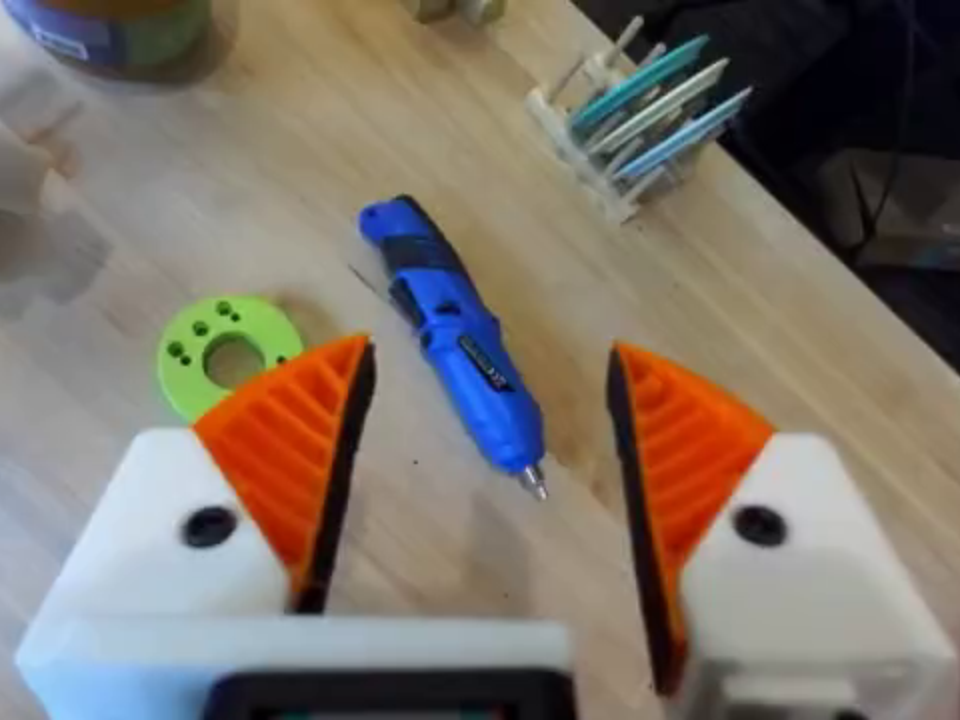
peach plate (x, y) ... Not in frame
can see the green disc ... Yes
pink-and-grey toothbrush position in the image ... Not visible
